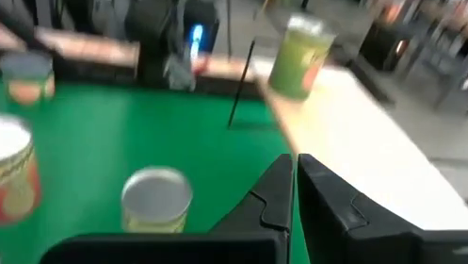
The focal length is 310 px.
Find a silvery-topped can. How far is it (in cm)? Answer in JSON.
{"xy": [25, 67], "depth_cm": 46.0}
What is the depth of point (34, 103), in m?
0.480
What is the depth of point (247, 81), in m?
0.725
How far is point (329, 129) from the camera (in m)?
0.409
